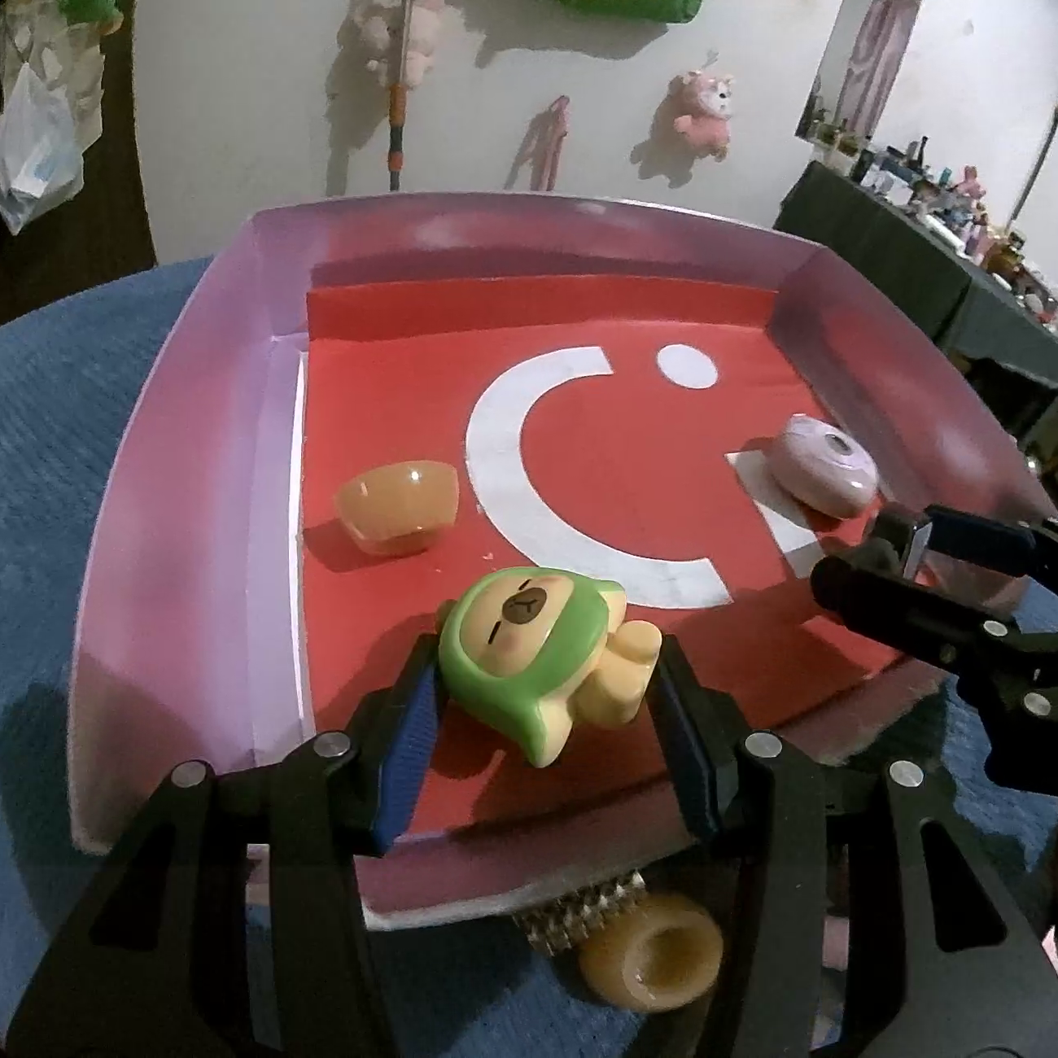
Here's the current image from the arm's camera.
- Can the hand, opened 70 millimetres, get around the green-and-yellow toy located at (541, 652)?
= yes
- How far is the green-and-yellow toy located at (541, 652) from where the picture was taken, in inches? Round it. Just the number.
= 4
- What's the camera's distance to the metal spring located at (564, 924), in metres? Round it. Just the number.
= 0.08
